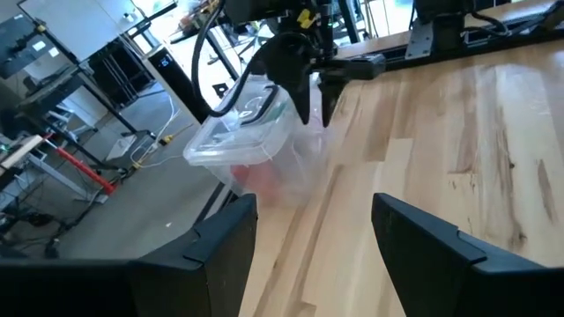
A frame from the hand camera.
Q: How far from the spot at pixel (103, 165) is the spot at pixel (422, 103)?
1) 328 cm
2) 985 cm
3) 569 cm
A: 1) 328 cm
Q: How far from the spot at pixel (354, 94) is the spot at pixel (103, 38)?
1) 407 cm
2) 829 cm
A: 1) 407 cm
Q: How far from the spot at pixel (202, 206) is the spot at pixel (544, 141)?
1) 136 cm
2) 194 cm
3) 96 cm
4) 276 cm
A: 2) 194 cm
Q: I'm trying to figure out if the spot at pixel (103, 165) or the spot at pixel (422, 103) is closer to the camera. Which?
1) the spot at pixel (422, 103)
2) the spot at pixel (103, 165)
A: 1) the spot at pixel (422, 103)
Q: What depth does the camera see the spot at pixel (354, 94) at?
1) 37 cm
2) 66 cm
A: 2) 66 cm
Q: Which has the lower depth value, the spot at pixel (202, 206) or the spot at pixel (103, 38)?
1) the spot at pixel (103, 38)
2) the spot at pixel (202, 206)
A: 2) the spot at pixel (202, 206)
Q: The spot at pixel (187, 171) or the spot at pixel (544, 141): which one is farther away from the camera?
1) the spot at pixel (187, 171)
2) the spot at pixel (544, 141)
A: 1) the spot at pixel (187, 171)
